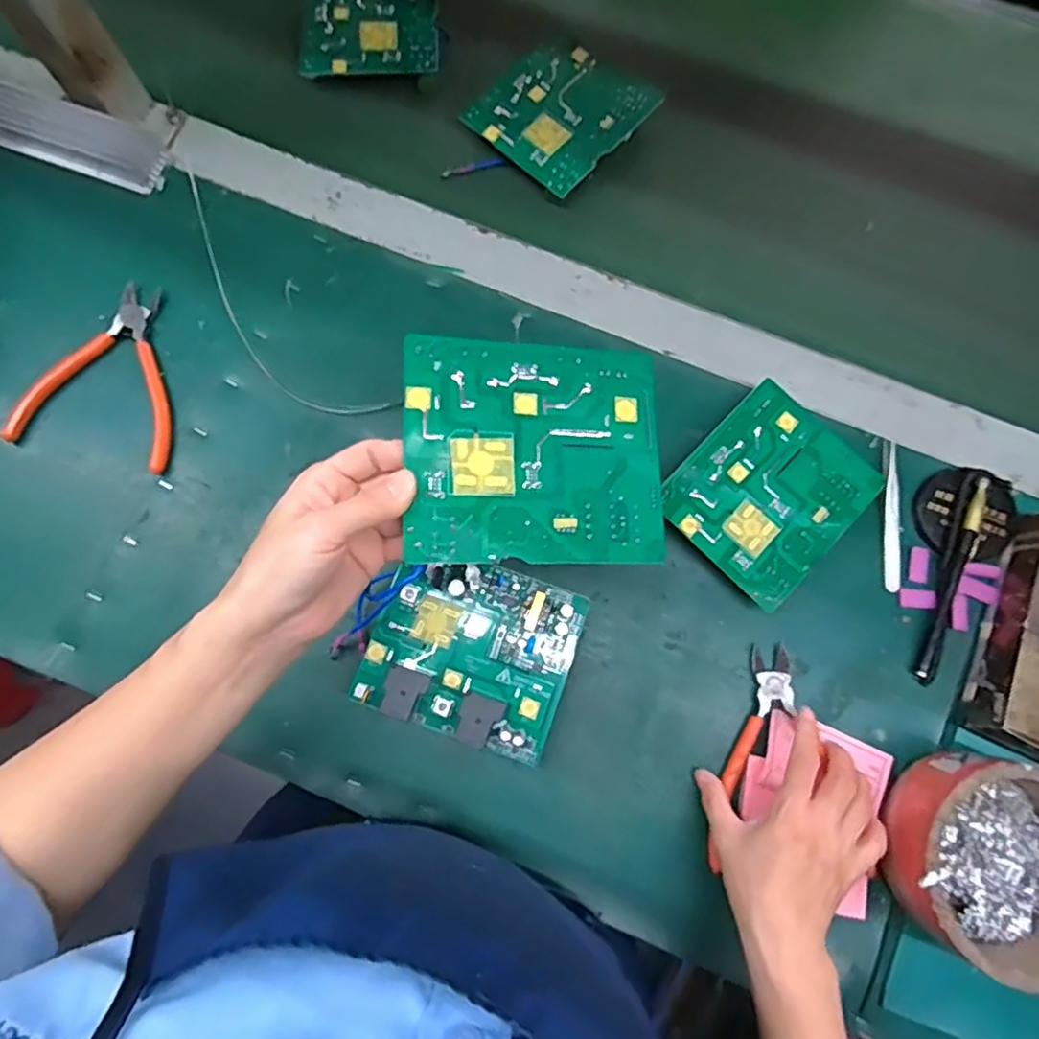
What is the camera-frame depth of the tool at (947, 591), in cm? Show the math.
Edges: (982, 476), (921, 684)
Physical size parallel to the image plane ≈ 15.4 cm
Size in the image = √((982 − 921)² + (684 − 476)²) = 217 px
Focal length ≈ 640 px
Depth = focal length × physical size / size in the image = 640 × 15.4 / 217 = 45.4 cm
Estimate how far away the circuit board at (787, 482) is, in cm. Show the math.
Edges: (830, 428), (708, 559)
Physical size parallel to the image plane ≈ 12.9 cm
Size in the image = √((830 − 708)² + (559 − 428)²) = 179 px
Depth = focal length × physical size / size in the image = 640 × 12.9 / 179 = 46.1 cm
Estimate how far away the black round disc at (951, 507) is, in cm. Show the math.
Edges: (912, 513), (1017, 513)
Physical size parallel to the image plane ≈ 7.7 cm
Size in the image = 1017 − 912 = 105 px
Depth = focal length × physical size / size in the image = 640 × 7.7 / 105 = 46.9 cm
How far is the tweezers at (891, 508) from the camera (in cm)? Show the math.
Edges: (892, 441), (892, 594)
Physical size parallel to the image plane ≈ 11.2 cm
Size in the image = 594 − 441 = 153 px
Depth = focal length × physical size / size in the image = 640 × 11.2 / 153 = 46.8 cm
